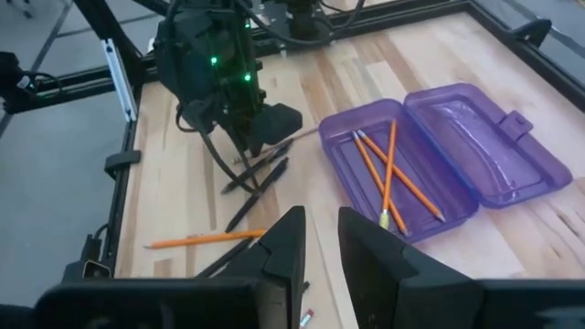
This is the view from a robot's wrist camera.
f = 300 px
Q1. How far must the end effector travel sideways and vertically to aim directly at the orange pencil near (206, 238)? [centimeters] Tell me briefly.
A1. Go 12.9 centimetres to the left and 17.9 centimetres down.

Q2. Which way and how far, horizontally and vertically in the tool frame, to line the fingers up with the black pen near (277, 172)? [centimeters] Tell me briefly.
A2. Move 3.5 centimetres to the left and 11.1 centimetres down.

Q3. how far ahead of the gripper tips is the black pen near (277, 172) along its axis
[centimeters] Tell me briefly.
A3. Around 32.3 centimetres forward.

